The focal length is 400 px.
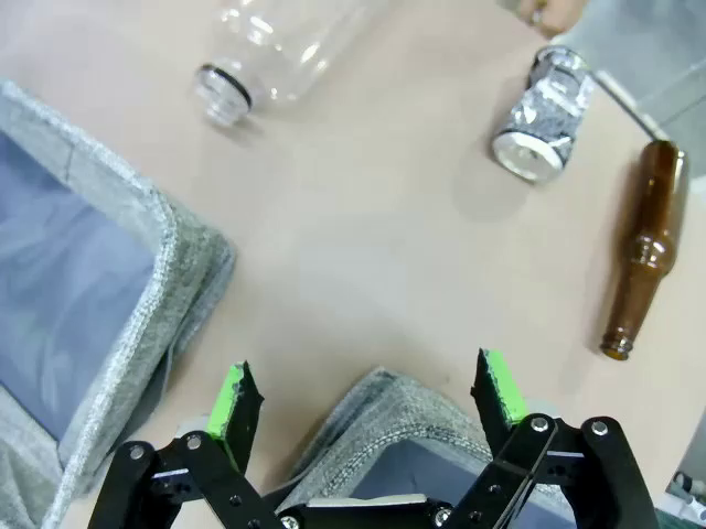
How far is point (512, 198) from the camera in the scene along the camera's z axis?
27.4 centimetres

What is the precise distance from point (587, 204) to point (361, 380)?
22.4cm

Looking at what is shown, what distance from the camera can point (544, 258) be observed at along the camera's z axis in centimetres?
27.4

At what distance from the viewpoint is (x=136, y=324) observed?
13.9 cm

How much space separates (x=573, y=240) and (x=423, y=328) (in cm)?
14.0

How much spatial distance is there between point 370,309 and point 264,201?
0.097m

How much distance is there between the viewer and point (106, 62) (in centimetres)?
24.5

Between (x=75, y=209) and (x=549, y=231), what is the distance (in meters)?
0.340

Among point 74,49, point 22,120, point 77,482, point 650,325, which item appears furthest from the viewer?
point 650,325

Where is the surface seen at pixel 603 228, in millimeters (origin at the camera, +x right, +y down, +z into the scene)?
(205, -35, 285)

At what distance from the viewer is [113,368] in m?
0.138

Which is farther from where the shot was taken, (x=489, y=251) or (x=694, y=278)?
(x=694, y=278)

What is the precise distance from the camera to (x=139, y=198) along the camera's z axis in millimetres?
148

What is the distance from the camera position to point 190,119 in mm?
250

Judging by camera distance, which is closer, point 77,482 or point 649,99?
point 77,482

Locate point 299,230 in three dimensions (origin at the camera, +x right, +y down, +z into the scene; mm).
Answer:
(-34, -26, 252)

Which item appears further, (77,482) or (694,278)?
(694,278)

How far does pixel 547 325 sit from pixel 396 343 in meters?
0.115

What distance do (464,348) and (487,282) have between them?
4.8cm

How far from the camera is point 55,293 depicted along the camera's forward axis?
0.722 feet

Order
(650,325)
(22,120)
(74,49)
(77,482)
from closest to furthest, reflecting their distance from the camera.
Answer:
(77,482) → (22,120) → (74,49) → (650,325)

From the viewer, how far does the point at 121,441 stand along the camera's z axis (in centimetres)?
20.9

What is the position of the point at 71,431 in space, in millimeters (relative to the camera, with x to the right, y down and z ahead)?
(-193, 109, 212)
